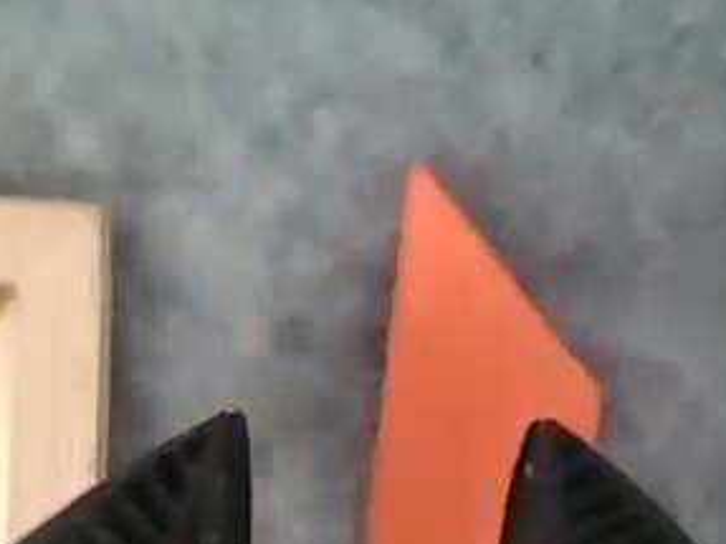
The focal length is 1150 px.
**How far into the scene is the spot at pixel (x=373, y=347), counting from the camera?
a. 13.9 cm b. 1.4 cm c. 6.5 cm d. 3.0 cm**
a.

**Quick one: depth of the spot at pixel (x=656, y=84)?
a. 13.9 cm b. 7.9 cm**
a.

**Please report the distance between the lens and the orange parallelogram at (x=479, y=406).
a. 22.6 cm b. 13.2 cm c. 38.7 cm d. 7.7 cm**
b.

**If you stretched a string from the spot at pixel (x=183, y=31) straight to the orange parallelogram at (x=479, y=406), how long would it be?
a. 26.1 cm b. 2.6 cm c. 12.1 cm d. 5.6 cm**
d.

**What depth does the camera see the spot at pixel (x=183, y=31) at?
a. 43.7 cm b. 24.2 cm c. 13.5 cm**
c.

**Camera-to-spot at pixel (x=107, y=471) range?
a. 13.6 cm b. 29.4 cm**
a.

